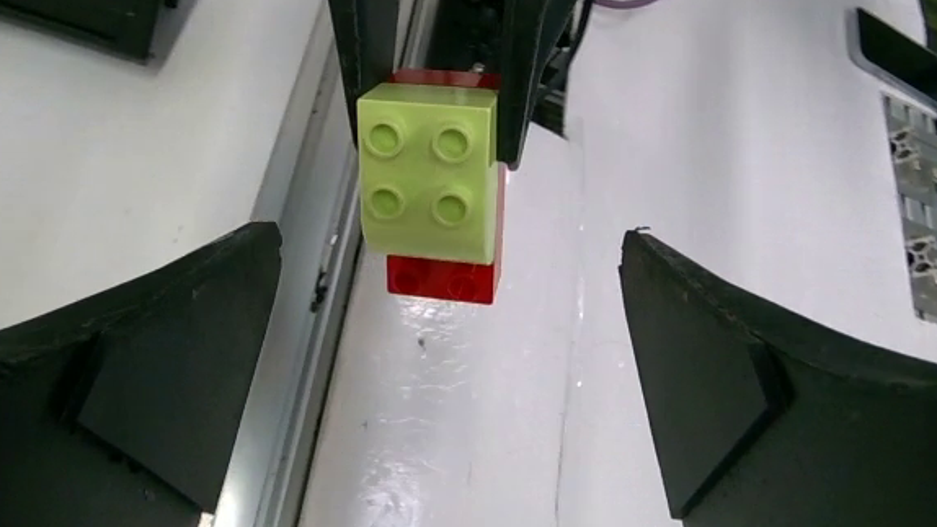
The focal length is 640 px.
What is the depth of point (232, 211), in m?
0.361
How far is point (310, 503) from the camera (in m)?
0.324
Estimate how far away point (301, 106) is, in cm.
40.3
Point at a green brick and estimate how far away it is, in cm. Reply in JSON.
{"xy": [426, 136], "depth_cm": 15.1}
